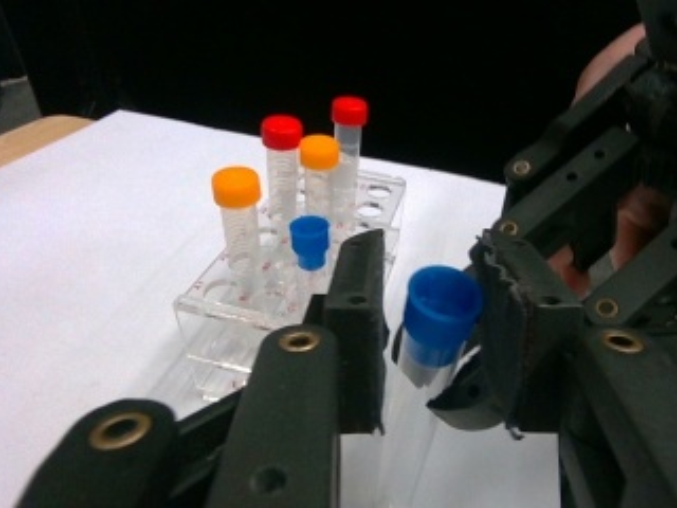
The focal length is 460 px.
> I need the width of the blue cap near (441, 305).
My estimate is 16 mm.
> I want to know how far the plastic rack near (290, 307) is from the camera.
Maybe 217 mm.
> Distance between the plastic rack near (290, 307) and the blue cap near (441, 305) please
approx 126 mm
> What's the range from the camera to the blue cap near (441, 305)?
Depth: 106 mm.
